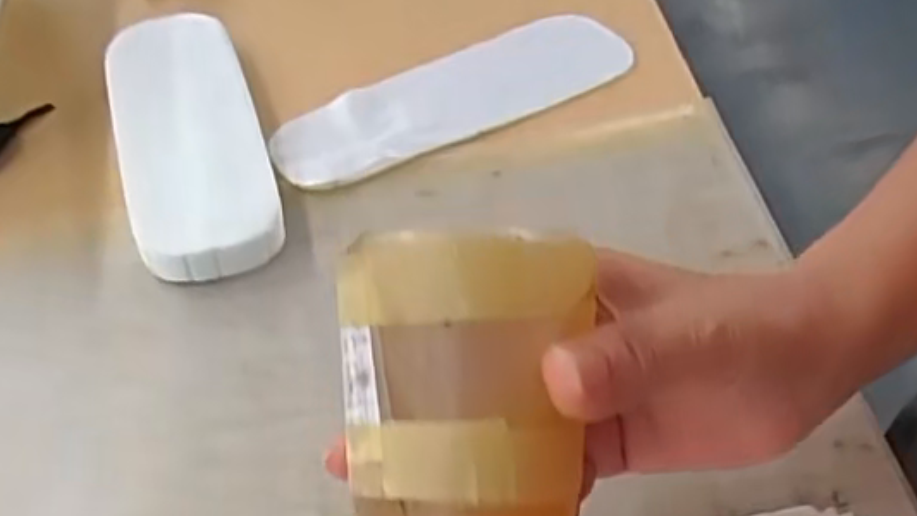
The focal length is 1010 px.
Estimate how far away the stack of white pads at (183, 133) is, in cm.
49.3
